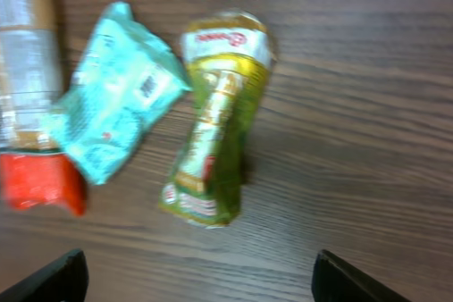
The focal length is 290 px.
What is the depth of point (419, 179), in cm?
19.5
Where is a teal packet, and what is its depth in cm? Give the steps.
Pixel: (128, 79)
Opposite edges: (60, 146), (158, 38)
Size in the image = √((158 − 60)² + (146 − 38)²) = 146 px
True size ≈ 11.2 cm
Distance from the camera = focal length × true size / size in the image = 290 × 11.2 / 146 = 22.2 cm
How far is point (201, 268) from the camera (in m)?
0.265
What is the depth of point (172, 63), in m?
0.213
